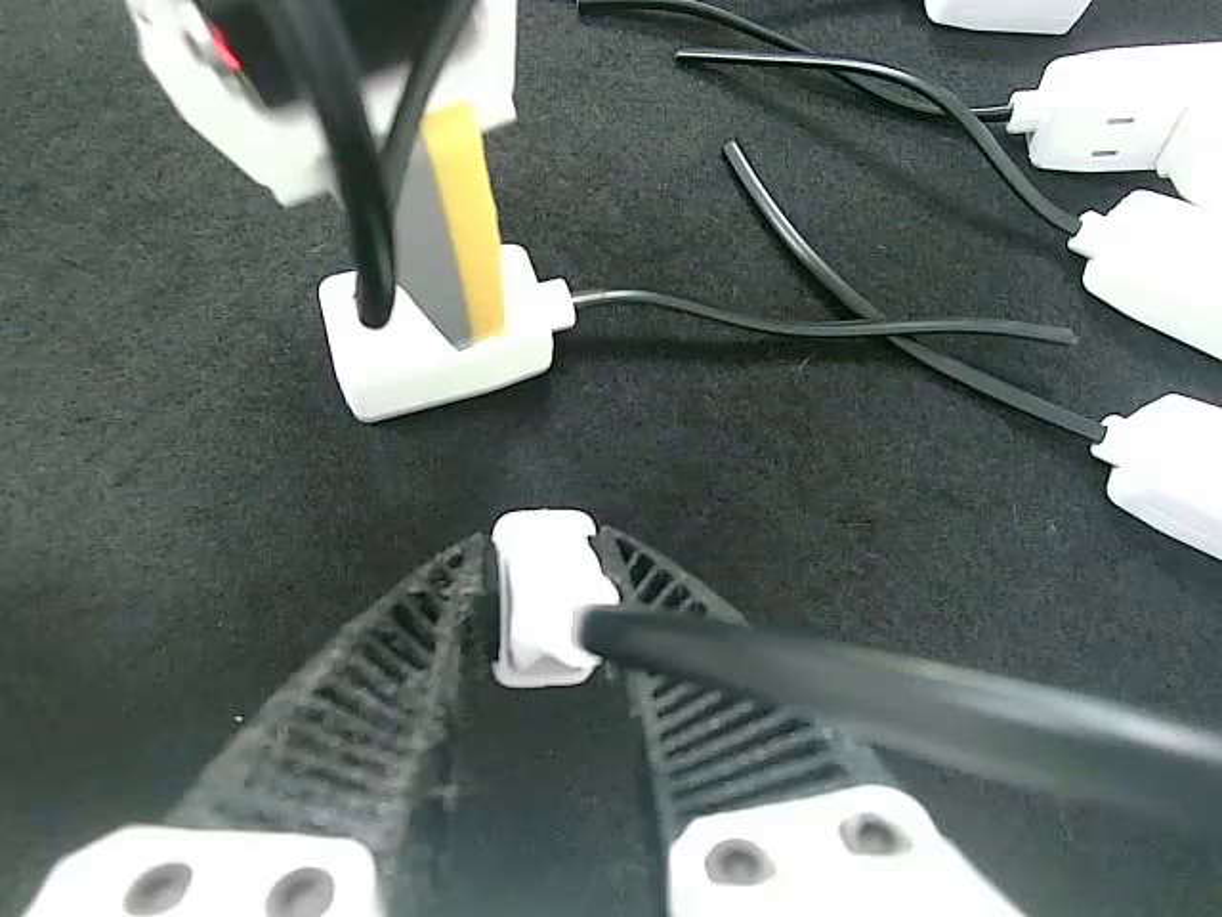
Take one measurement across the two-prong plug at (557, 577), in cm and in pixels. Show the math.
Actual span ≈ 2.8 cm
Endpoints: (557, 509), (557, 686)
Span in pixels = 686 - 509 = 177 px
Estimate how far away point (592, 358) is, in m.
0.215
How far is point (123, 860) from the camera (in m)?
0.073
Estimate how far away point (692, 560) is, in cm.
19.9
